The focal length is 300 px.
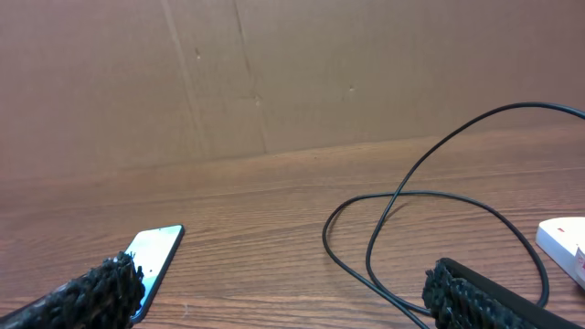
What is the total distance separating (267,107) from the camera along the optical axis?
24.28 inches

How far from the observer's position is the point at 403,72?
55.0cm

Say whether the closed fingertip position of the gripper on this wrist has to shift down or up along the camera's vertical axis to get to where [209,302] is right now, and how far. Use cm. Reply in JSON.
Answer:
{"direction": "down", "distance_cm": 11.5}

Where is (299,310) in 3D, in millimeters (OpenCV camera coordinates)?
(9, 145, 291)

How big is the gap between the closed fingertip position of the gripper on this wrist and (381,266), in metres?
0.26

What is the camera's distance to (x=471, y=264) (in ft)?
0.99

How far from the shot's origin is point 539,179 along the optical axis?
402 millimetres

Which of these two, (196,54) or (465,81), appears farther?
(196,54)

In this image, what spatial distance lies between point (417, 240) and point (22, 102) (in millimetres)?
887

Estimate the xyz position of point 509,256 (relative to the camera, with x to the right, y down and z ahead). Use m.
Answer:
(0.226, 0.095, 0.301)

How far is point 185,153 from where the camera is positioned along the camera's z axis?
0.69m

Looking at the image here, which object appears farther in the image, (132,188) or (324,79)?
(132,188)

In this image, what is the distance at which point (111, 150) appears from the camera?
0.72 metres

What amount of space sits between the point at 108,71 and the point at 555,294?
79.0cm

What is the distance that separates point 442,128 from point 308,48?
12.00 inches

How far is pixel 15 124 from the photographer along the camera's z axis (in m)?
0.72

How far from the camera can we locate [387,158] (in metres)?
0.54

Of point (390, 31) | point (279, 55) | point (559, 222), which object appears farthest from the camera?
point (279, 55)

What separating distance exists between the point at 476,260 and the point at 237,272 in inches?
10.32

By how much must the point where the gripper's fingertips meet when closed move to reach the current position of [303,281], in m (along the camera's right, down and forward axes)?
(0.016, 0.094, 0.227)

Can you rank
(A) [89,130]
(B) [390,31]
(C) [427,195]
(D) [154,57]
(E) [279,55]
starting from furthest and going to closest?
(A) [89,130] → (D) [154,57] → (E) [279,55] → (B) [390,31] → (C) [427,195]

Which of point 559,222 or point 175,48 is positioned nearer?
point 559,222

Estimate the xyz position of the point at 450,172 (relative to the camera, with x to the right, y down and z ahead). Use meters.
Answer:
(0.249, 0.014, 0.459)

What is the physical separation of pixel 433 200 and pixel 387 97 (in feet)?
0.81

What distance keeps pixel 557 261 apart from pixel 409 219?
144 millimetres

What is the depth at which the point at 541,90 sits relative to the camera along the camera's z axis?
1.732ft

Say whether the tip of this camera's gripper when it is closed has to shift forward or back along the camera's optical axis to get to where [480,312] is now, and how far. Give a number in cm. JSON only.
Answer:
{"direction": "back", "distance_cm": 2.2}
